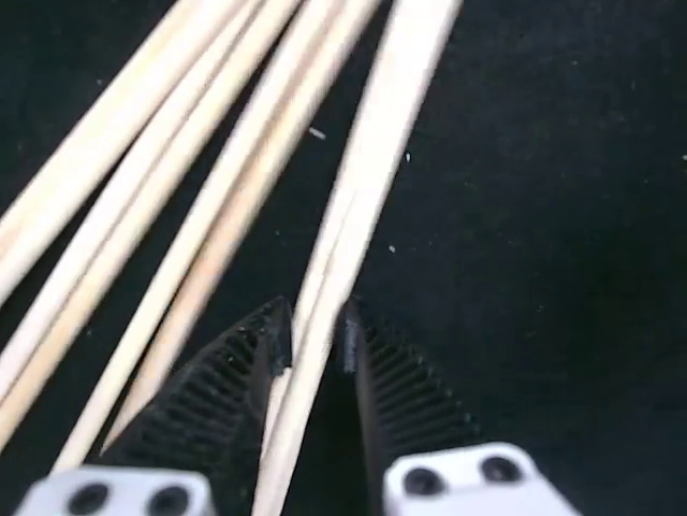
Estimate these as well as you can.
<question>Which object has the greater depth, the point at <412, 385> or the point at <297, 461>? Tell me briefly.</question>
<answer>The point at <297, 461>, I'd say.</answer>
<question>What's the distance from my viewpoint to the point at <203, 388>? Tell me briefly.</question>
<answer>Close to 3.8 inches.</answer>
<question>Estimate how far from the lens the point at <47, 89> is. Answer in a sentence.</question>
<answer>The camera is 4.4 inches from the point at <47, 89>.</answer>
